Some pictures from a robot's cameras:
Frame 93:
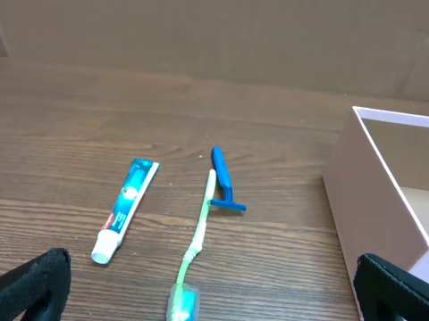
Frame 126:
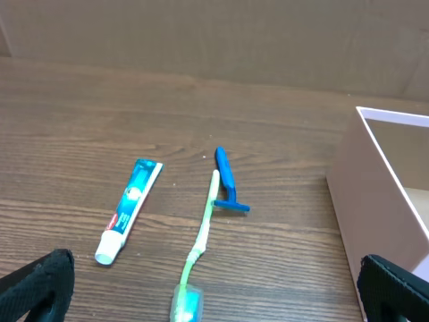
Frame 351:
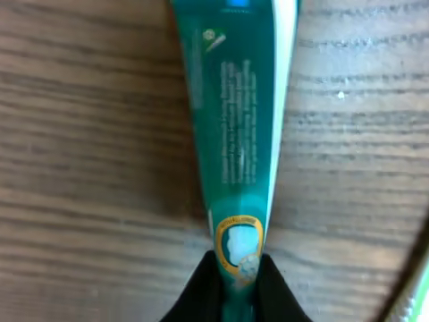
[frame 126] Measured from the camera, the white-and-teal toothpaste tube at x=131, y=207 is twenty-nine centimetres away.
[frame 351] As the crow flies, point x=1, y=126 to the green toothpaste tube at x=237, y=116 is nine centimetres.
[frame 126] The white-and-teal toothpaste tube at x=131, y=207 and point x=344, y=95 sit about fifty centimetres from each other.
